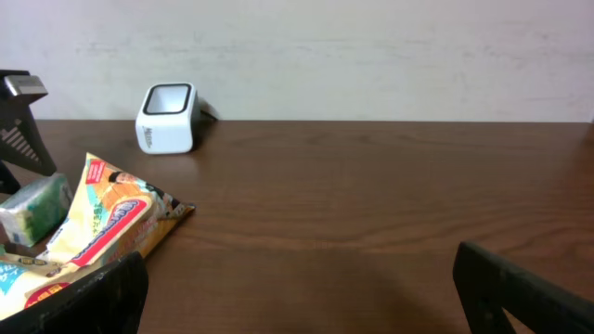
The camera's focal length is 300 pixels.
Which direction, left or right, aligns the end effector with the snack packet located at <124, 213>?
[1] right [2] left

2

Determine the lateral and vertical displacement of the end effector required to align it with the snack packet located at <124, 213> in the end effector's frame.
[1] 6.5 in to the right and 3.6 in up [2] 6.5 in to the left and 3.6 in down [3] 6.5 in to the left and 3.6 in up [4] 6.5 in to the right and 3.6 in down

2

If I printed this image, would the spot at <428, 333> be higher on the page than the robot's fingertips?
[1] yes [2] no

2

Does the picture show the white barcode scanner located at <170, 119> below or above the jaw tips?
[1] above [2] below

1

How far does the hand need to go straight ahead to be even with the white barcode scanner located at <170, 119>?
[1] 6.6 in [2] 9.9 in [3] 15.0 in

3

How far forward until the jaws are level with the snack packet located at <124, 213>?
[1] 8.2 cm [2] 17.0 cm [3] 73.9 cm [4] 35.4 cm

2

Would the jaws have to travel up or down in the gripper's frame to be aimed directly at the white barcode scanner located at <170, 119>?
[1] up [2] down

2

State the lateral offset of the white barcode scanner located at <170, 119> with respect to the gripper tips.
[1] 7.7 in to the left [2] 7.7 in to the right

1

